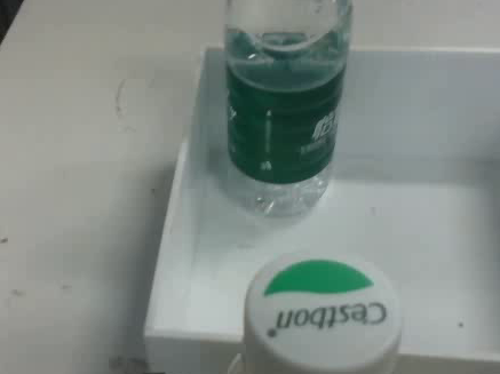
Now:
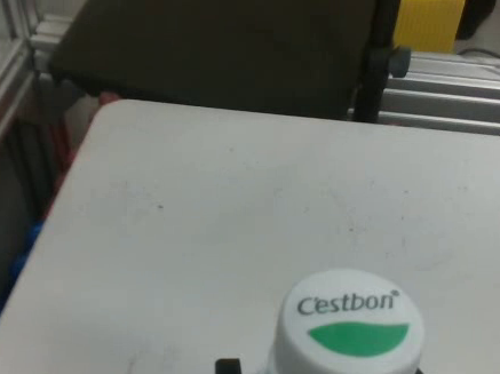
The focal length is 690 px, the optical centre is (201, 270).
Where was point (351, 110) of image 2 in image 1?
out of view
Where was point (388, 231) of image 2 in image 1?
out of view
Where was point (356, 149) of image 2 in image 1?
out of view
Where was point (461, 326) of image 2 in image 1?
[431, 35]
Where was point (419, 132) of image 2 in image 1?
out of view
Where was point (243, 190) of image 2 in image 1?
out of view
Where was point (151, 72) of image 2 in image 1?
out of view
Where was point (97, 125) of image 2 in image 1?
out of view
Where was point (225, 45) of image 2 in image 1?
out of view
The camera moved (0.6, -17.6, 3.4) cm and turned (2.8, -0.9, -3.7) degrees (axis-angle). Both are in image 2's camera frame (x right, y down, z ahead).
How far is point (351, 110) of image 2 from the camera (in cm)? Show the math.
In image 1: out of view, so can't triangulate
Depth by eye ≈ 69.9 cm
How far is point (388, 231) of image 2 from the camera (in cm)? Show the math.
In image 1: out of view, so can't triangulate
Depth by eye ≈ 54.7 cm
